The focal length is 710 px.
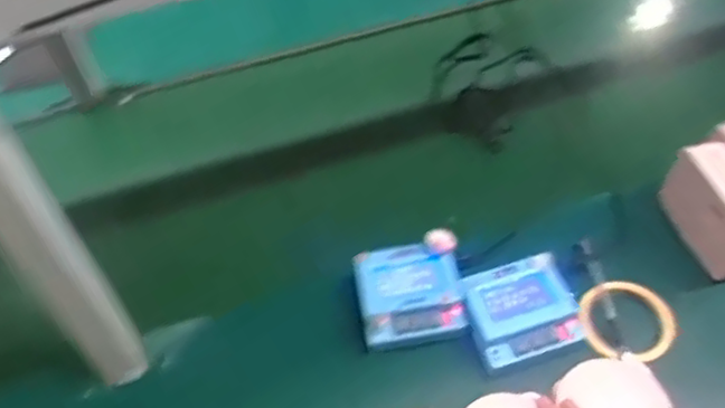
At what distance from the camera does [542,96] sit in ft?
2.72

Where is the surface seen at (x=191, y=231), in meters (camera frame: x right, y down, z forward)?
(-0.213, 0.035, 0.890)

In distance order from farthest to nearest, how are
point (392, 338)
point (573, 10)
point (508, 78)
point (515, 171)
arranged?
point (573, 10)
point (515, 171)
point (508, 78)
point (392, 338)

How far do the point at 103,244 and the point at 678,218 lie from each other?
2.246 feet

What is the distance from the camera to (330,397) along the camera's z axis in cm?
88.0

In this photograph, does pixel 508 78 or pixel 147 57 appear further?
pixel 147 57

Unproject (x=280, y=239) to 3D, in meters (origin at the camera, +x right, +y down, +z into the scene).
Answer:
(-0.101, 0.044, 0.877)

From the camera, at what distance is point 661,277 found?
82.6 centimetres

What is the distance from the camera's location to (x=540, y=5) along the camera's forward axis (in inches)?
69.58

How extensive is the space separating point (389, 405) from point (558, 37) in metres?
1.26

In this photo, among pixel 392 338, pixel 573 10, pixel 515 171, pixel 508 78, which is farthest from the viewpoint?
pixel 573 10

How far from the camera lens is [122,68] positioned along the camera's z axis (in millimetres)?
1012

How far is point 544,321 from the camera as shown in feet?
2.40

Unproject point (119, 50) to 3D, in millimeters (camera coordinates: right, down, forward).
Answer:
(-342, -215, 999)

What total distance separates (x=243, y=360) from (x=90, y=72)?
1.521 ft

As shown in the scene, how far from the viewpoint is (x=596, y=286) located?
0.77 metres

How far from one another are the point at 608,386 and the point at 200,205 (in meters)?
0.52

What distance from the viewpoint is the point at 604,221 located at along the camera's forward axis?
2.817 feet

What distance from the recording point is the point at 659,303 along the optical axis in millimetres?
747

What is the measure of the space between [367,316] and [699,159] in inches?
15.14

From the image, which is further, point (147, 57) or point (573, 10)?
point (573, 10)

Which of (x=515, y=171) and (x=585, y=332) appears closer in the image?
(x=585, y=332)

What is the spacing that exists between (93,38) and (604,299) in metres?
0.75
